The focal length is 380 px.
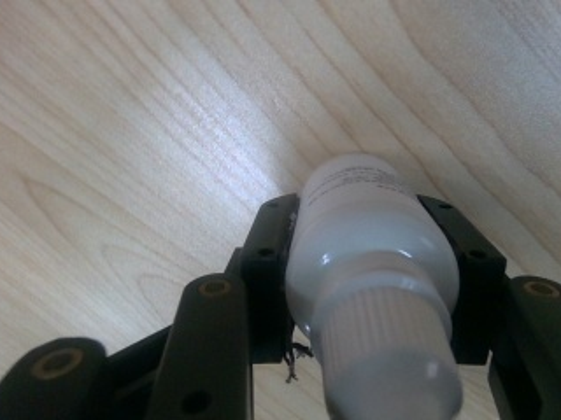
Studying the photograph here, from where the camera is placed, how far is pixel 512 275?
0.111 meters

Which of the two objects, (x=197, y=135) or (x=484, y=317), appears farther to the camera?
(x=197, y=135)

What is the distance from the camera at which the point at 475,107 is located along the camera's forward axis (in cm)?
9.7

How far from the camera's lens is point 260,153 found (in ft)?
0.366

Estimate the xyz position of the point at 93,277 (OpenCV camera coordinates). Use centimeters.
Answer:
(-6.3, 2.3, 13.7)

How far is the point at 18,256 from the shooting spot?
13.8 cm

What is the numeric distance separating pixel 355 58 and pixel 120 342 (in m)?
0.127

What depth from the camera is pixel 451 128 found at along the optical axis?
0.100 meters

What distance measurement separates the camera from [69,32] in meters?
0.109

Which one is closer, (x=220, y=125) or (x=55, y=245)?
(x=220, y=125)

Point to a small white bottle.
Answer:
[367, 254]

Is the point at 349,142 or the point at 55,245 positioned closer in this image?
the point at 349,142

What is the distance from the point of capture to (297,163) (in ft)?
0.363

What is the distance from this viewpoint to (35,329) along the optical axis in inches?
5.86

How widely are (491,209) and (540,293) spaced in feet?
0.148

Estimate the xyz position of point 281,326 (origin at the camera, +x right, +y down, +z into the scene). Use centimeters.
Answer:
(0.0, 2.4, 7.9)

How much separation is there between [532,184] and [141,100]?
0.373 ft

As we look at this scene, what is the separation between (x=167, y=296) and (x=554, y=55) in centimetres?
13.6
